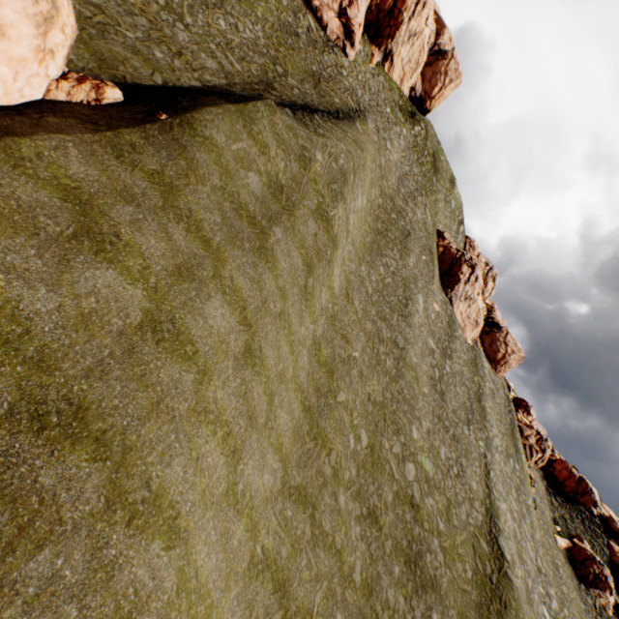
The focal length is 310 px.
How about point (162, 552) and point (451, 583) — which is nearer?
point (162, 552)

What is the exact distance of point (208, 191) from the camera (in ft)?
43.0

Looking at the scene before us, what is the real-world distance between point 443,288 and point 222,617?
1733 inches

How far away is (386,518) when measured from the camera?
64.5ft

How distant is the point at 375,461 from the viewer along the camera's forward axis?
20.9 metres

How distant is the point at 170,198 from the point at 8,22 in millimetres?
6441

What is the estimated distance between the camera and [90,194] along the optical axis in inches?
372

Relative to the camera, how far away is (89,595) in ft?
21.6

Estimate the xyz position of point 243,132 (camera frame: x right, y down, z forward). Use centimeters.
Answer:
(-335, -899, 1567)

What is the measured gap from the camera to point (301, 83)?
30.3m

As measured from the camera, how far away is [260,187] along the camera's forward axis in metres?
15.9

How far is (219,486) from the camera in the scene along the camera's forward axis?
10.4m

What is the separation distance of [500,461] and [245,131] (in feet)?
135

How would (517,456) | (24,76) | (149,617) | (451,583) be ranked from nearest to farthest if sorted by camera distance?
1. (149,617)
2. (24,76)
3. (451,583)
4. (517,456)

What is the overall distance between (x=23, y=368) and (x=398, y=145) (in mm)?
50100

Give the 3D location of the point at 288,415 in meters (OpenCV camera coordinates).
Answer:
(-1.04, 5.29, 15.45)

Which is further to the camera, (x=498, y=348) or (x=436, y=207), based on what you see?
(x=436, y=207)

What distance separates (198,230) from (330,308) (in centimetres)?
1108

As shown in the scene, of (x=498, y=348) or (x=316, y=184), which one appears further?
(x=498, y=348)

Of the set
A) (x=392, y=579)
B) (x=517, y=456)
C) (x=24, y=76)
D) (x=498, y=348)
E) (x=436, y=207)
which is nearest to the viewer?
(x=24, y=76)

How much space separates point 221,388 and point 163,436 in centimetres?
261

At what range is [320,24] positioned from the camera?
124 ft

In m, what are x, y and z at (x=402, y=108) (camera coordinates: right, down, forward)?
(14.80, -31.83, 49.09)
